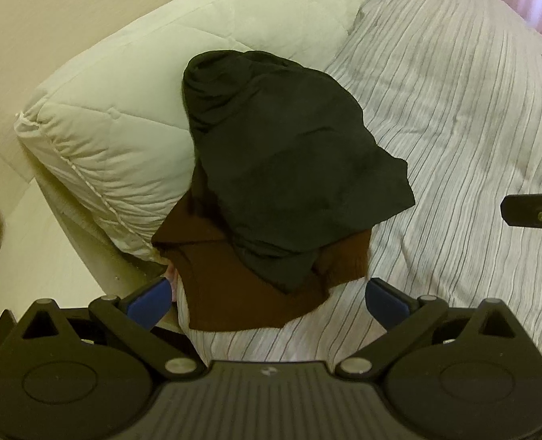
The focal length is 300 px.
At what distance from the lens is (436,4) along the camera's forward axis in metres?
0.56

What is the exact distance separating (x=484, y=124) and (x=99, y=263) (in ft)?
2.45

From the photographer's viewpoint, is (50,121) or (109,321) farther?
(50,121)

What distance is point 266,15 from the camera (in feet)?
1.45

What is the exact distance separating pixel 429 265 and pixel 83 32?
653mm

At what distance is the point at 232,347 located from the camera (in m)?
0.37

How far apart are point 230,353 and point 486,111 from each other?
24.30 inches

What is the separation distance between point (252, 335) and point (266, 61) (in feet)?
1.35

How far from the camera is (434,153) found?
0.46m

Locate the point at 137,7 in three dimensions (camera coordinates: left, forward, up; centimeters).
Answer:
(24.2, 40.2, 38.2)

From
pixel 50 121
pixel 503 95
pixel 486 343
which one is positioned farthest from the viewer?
pixel 503 95

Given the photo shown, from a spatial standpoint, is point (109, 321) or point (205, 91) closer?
point (109, 321)

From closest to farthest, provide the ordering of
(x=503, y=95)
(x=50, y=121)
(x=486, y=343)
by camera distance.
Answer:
1. (x=486, y=343)
2. (x=50, y=121)
3. (x=503, y=95)

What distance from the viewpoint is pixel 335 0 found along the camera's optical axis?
1.759 feet

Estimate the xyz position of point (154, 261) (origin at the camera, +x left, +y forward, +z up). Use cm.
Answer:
(25.7, 63.0, -9.3)

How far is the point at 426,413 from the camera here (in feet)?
0.14

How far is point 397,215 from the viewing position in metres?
0.41

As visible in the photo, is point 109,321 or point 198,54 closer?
point 109,321

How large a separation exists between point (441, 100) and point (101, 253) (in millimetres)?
727

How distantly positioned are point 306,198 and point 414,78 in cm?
38.9

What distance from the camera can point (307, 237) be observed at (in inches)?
15.52

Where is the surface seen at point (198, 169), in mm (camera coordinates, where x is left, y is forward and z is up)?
(109, 439, 76)

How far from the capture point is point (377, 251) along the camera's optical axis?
0.40 m
